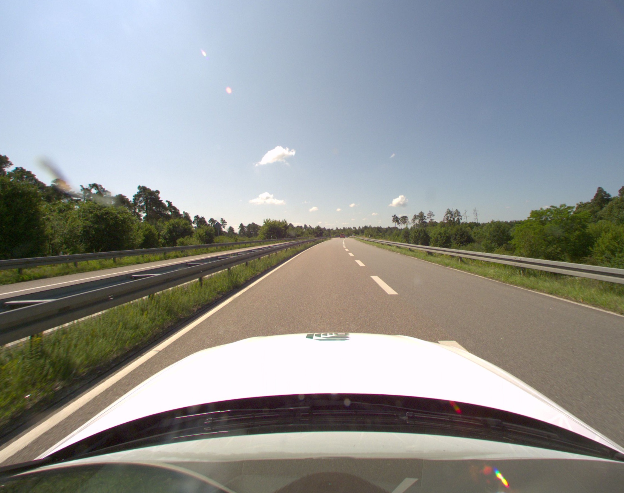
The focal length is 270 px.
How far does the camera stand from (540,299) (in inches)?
233

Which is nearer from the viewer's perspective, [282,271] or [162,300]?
[162,300]

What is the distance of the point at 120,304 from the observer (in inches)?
159

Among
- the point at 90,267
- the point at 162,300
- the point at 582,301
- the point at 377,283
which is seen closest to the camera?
the point at 162,300

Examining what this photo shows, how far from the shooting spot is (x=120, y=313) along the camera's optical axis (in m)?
4.40

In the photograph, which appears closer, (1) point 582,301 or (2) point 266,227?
(1) point 582,301

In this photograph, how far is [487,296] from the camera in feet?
20.9

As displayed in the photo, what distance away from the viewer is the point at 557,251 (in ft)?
120

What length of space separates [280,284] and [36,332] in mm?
5640

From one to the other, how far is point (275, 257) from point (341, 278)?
6.48 m

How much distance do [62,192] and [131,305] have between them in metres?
80.3

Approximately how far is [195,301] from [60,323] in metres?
2.75

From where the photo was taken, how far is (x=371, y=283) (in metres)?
8.29

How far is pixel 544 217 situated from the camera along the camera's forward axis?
3978 cm

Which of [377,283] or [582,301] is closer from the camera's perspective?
[582,301]

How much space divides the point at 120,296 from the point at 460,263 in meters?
12.2

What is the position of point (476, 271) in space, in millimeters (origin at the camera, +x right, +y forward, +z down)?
(6248, 9844, 924)

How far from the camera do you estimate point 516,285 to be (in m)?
7.49

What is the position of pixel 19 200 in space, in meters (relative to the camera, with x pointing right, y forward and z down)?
(-25.65, 24.37, -4.05)

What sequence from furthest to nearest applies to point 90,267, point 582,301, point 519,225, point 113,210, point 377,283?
point 519,225 > point 113,210 > point 90,267 > point 377,283 > point 582,301

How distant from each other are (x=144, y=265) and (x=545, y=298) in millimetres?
15831

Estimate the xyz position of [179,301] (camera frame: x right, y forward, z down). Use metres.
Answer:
(-2.63, 5.48, 1.06)

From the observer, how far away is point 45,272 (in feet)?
34.9
